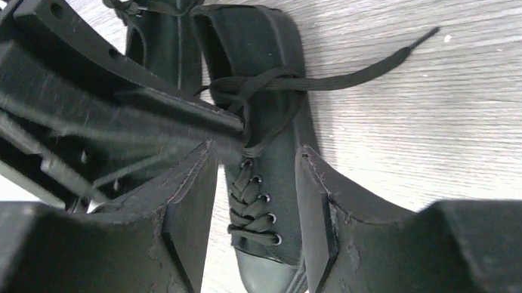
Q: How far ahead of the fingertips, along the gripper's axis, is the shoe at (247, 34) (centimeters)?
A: 10.8
